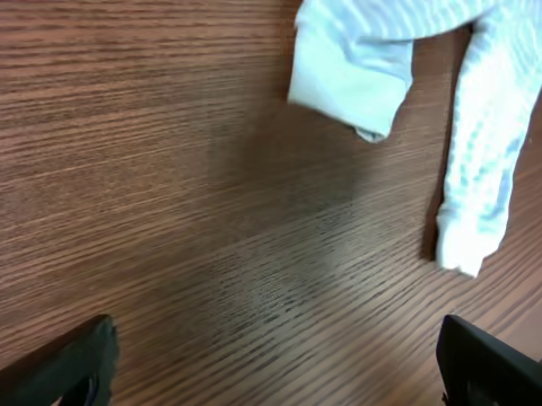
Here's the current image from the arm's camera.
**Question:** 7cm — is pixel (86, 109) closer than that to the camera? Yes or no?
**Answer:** no

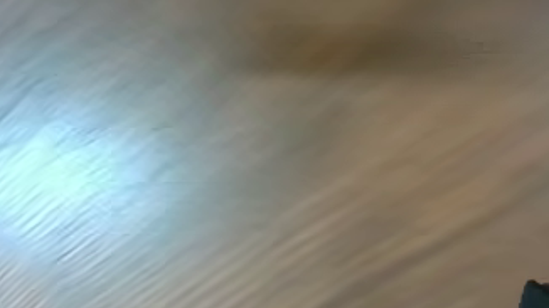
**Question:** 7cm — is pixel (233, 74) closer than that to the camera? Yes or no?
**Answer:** no

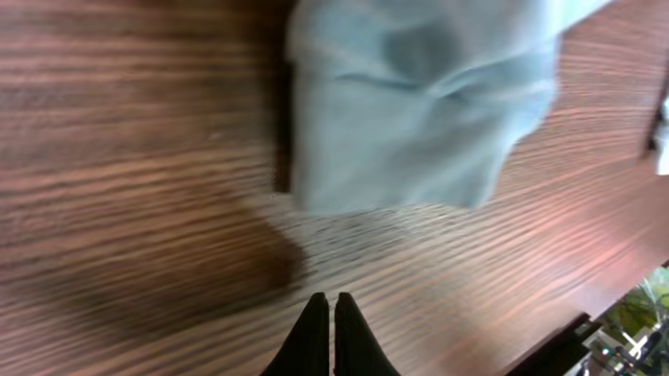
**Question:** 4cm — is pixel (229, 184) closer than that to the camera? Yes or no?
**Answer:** no

